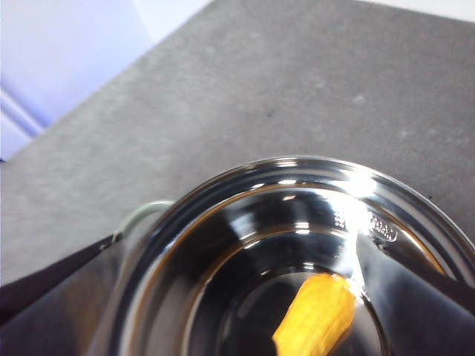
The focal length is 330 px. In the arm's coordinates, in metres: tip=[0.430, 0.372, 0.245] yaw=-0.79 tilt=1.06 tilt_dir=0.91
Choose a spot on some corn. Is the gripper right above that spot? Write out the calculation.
Corn: at (320, 313)
Where the gripper would land: (283, 329)
Error right in the image ≈ 0.027 m
Error up in the image ≈ 0.009 m
Image right, in the arm's axes = (cos(yaw), sin(yaw)) = (cos(-0.79), sin(-0.79)) = (0.704, -0.710)
Image up, in the arm's axes = (-sin(yaw), cos(yaw)) = (0.710, 0.704)
Move = error right · image right + error up · image up = 0.027 · (0.704, -0.710) + 0.009 · (0.710, 0.704) = (0.025, -0.013) m
Target = tip + move = (0.430, 0.372) + (0.025, -0.013) = (0.455, 0.359) m
Length of the move = √(0.025² + (-0.013)²) = 0.028 m
Lined up (within 0.02 m)? 0.028 ≥ 0.02, so no
